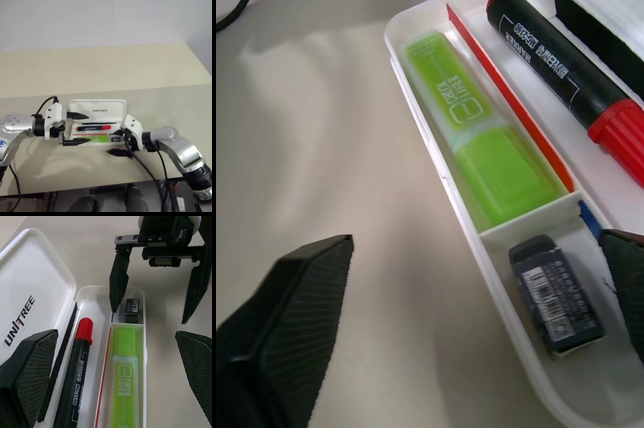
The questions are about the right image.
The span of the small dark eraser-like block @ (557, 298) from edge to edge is 0.7 inches.
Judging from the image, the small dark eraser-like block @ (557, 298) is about 1.4 inches long.
